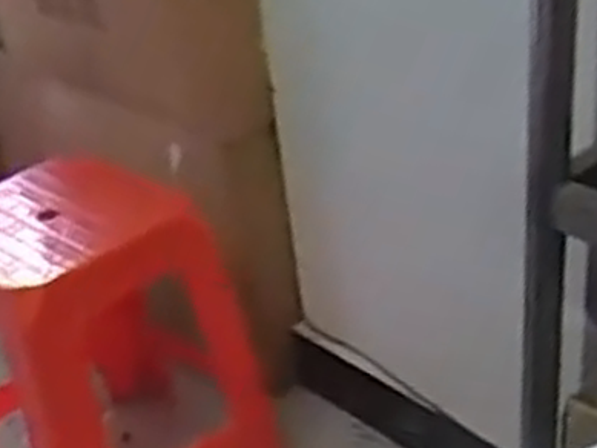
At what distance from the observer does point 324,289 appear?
5.451ft

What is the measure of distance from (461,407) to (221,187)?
0.490m

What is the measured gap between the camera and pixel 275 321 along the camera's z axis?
1691 millimetres

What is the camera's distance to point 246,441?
5.041ft

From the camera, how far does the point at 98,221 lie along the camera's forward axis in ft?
4.298

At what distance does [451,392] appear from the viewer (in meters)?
1.481

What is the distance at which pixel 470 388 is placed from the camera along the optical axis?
147.3cm

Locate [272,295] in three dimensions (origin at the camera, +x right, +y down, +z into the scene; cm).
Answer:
(-4.1, 11.3, 170.0)

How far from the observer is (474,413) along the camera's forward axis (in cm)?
145.5

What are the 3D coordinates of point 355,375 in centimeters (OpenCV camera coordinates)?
(8.8, 23.5, 165.9)

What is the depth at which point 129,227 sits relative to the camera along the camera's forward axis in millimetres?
1275

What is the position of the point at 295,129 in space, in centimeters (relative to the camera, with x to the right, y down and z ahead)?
(-0.4, -12.6, 148.6)

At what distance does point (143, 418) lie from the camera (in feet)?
5.583
